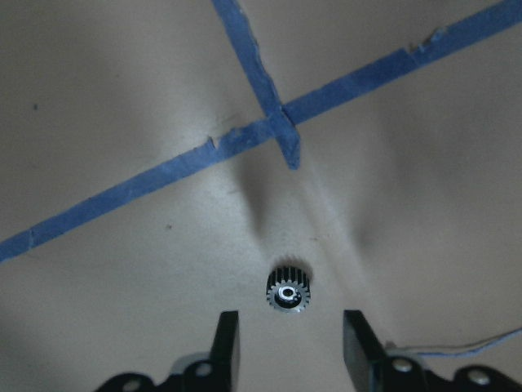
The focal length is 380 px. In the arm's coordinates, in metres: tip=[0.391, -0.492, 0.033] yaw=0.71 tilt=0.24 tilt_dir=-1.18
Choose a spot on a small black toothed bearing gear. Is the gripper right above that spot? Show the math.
Small black toothed bearing gear: at (289, 283)
Going straight down, the gripper lands at: (290, 293)
Error right in the picture ≈ -0.001 m
Error up in the picture ≈ 0.008 m
Picture right, in the arm's axes = (cos(yaw), sin(yaw)) = (cos(0.71), sin(0.71)) = (0.758, 0.652)
Picture up, in the arm's axes = (-sin(yaw), cos(yaw)) = (-0.652, 0.758)
Move = error right × picture right + error up × picture up = -0.001 × (0.758, 0.652) + 0.008 × (-0.652, 0.758) = (-0.006, 0.005) m
Goal = tip + move = (0.391, -0.492) + (-0.006, 0.005) = (0.385, -0.487) m
Length of the move = √((-0.006)² + 0.005²) = 0.008 m
Lined up (within 0.02 m)? 0.008 < 0.02, so yes
